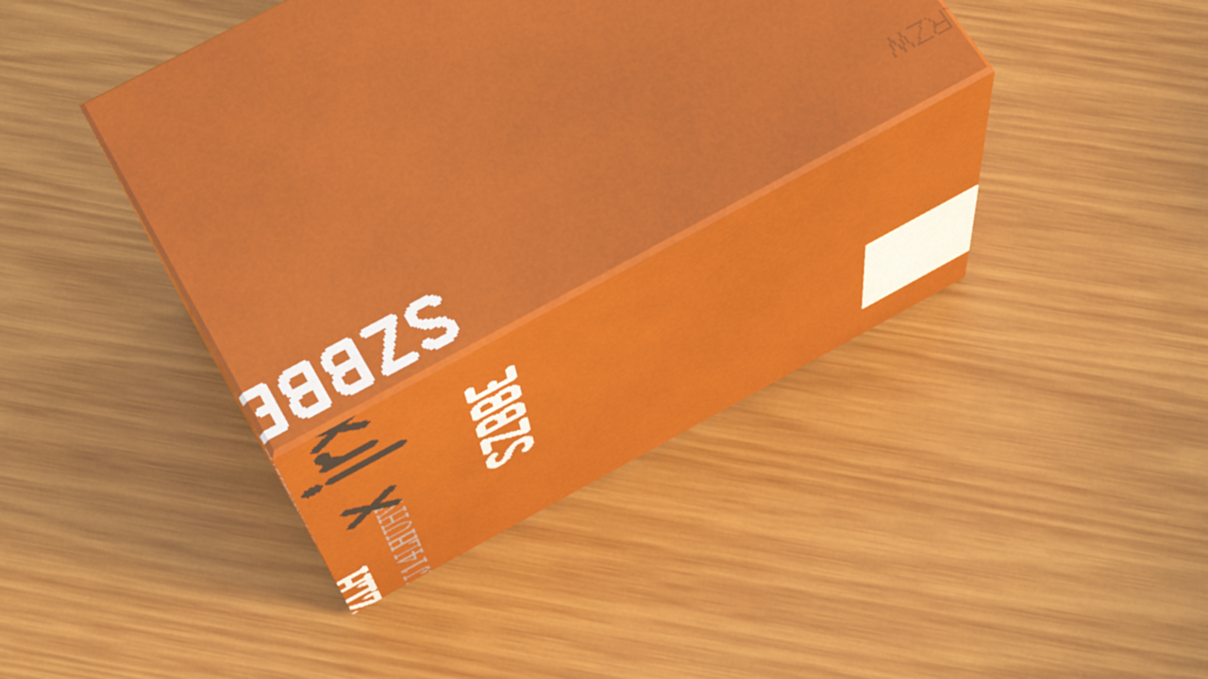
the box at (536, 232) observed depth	14.2 inches.
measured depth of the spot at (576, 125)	14.5 inches.
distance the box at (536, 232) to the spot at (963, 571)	3.9 inches.
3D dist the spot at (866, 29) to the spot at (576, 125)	1.8 inches.
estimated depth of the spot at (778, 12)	14.7 inches.
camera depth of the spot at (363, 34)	14.8 inches.
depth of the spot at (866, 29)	14.6 inches.
